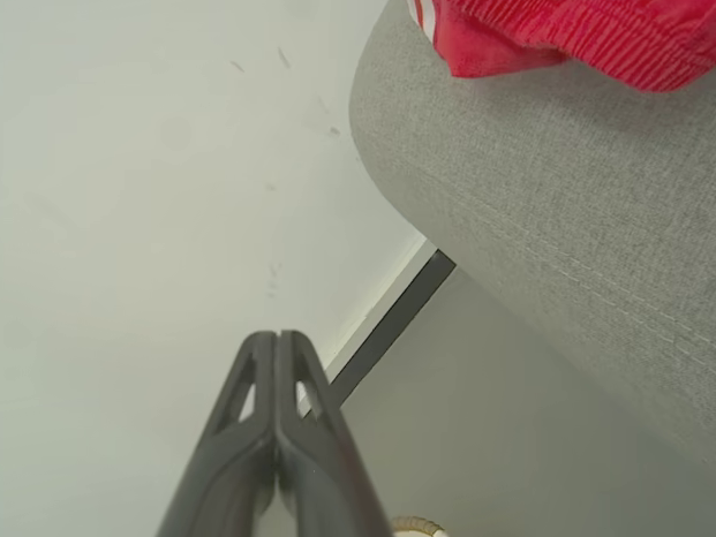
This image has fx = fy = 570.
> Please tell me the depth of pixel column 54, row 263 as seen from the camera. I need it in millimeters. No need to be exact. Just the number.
600
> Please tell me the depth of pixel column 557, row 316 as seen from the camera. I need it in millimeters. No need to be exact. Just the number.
264
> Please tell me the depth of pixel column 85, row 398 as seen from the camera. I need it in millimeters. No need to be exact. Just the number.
686
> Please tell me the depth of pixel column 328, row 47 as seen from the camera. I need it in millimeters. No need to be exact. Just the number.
591
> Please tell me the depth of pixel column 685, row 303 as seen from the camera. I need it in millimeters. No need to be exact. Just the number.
188
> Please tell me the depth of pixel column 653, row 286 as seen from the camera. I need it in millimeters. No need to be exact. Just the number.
200
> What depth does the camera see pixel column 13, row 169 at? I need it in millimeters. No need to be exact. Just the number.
549
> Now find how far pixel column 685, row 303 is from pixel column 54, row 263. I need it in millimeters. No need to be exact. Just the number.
605
